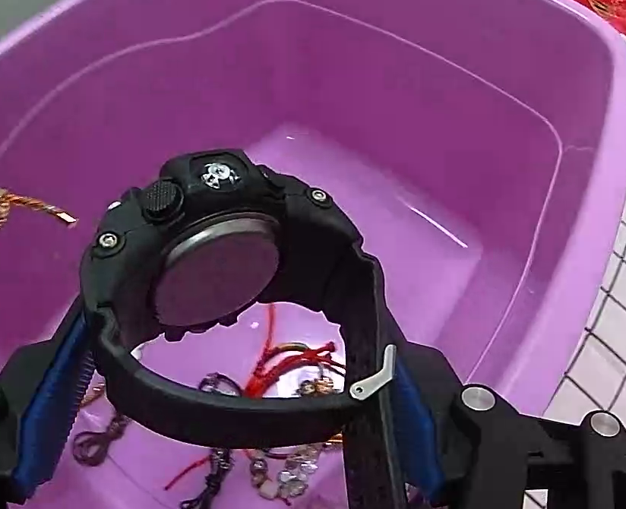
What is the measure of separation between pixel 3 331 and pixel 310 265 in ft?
0.787

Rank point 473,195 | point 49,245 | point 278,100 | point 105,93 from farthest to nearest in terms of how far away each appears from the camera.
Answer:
point 278,100, point 473,195, point 49,245, point 105,93

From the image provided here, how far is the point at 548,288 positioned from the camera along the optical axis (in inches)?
4.57

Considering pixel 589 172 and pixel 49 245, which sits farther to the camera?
pixel 49 245

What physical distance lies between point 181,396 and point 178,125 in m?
0.249

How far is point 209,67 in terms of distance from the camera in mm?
284

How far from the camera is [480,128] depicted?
26.6 centimetres

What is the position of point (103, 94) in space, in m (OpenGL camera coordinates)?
(-0.116, 0.089, -0.232)

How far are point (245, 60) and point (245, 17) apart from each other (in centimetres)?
3.3

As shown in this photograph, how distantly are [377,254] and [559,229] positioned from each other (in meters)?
0.185

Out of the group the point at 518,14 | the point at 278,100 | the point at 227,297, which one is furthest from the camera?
the point at 278,100

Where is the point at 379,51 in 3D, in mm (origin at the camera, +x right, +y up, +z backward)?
(46, 127, -277)

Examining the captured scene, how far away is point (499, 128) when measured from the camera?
25.6cm

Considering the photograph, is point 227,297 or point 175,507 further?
point 175,507

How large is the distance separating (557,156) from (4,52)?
286 millimetres

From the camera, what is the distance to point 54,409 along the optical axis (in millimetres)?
80

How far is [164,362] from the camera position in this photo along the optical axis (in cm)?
28.8

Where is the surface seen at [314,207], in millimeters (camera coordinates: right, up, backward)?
(1, 12, -122)

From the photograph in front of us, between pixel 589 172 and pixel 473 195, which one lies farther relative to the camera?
pixel 473 195

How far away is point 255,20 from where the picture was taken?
28.7 centimetres

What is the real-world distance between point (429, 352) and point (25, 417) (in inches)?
3.34

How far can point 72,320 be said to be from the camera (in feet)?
0.317

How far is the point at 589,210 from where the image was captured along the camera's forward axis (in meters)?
0.125
